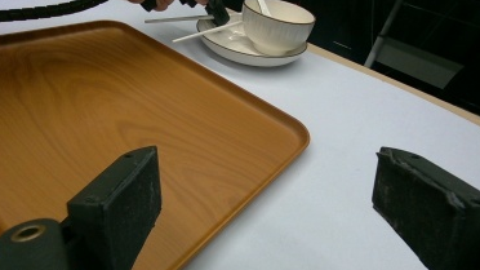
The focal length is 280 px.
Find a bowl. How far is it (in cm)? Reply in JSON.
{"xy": [279, 31], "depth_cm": 39.9}
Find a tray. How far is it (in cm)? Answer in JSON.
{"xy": [87, 93], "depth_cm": 30.5}
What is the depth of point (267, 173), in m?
0.261
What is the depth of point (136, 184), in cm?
7.7
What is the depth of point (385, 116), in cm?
38.6
